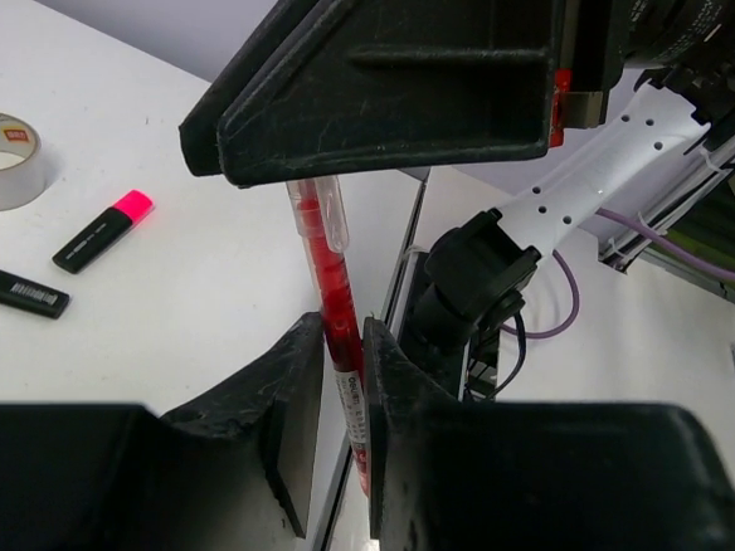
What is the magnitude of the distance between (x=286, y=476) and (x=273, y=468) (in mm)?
12

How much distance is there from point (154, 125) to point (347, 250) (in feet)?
0.888

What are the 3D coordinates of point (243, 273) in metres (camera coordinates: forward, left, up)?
(0.486, 0.122, 0.002)

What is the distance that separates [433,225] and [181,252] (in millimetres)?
307

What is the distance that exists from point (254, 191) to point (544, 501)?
557mm

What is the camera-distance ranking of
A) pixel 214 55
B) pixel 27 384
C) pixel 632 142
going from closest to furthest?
pixel 27 384
pixel 632 142
pixel 214 55

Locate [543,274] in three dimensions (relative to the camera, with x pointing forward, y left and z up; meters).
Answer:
(0.650, -0.230, 0.001)

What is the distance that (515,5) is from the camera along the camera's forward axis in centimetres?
11.5

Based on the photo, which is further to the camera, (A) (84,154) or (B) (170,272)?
(A) (84,154)

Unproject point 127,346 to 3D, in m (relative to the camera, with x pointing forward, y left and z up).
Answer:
(0.401, 0.197, -0.058)

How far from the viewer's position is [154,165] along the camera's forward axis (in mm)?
530

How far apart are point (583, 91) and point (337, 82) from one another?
0.067m

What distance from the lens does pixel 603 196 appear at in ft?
1.345

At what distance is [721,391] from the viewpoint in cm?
63.0

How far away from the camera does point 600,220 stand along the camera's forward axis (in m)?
0.722

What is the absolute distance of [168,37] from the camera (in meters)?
0.671

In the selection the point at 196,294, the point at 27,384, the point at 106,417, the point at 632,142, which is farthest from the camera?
the point at 196,294

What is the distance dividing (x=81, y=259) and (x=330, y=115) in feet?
1.312

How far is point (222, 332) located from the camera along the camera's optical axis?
43.9 cm

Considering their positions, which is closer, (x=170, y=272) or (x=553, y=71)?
(x=553, y=71)

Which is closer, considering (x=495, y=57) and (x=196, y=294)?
(x=495, y=57)

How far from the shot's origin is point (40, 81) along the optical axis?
549 millimetres

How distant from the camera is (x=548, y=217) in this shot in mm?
410
